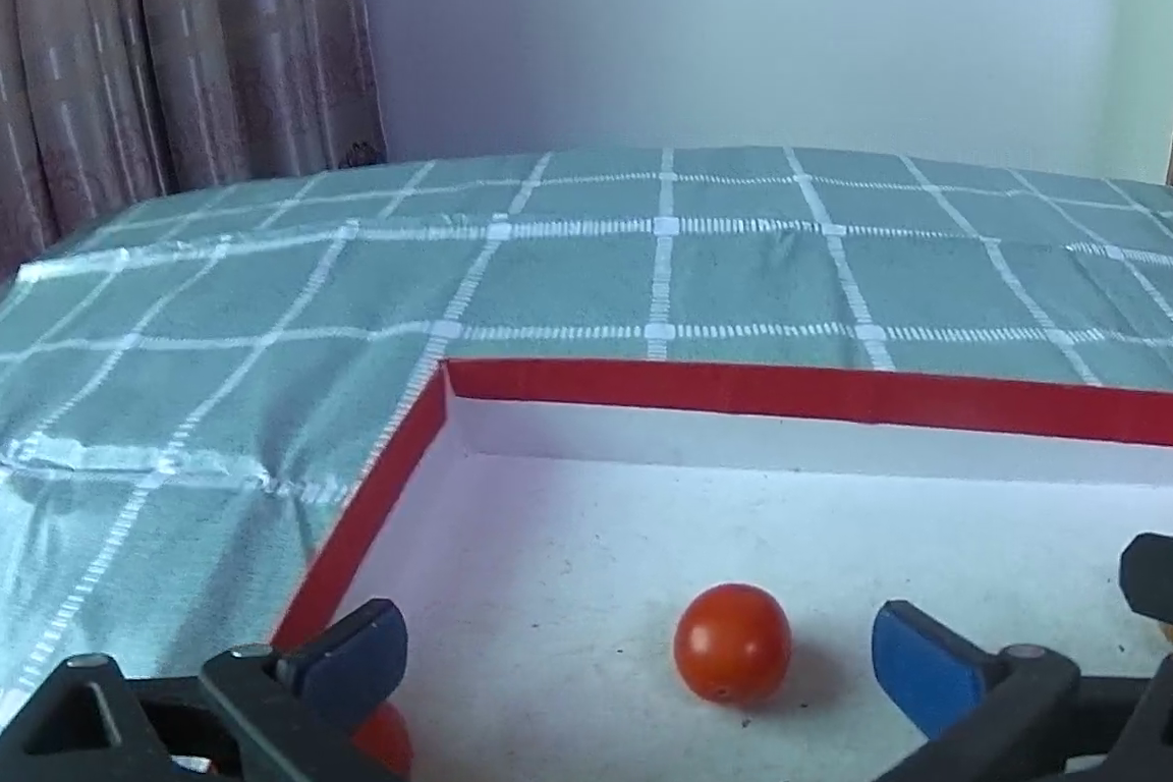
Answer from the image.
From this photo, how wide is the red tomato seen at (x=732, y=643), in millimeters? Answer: Just about 26mm.
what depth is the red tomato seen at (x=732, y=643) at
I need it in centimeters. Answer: Its depth is about 15.7cm.
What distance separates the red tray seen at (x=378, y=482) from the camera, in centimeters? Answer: 19.1cm.
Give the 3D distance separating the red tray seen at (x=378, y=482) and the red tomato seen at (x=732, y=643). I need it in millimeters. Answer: ~100mm
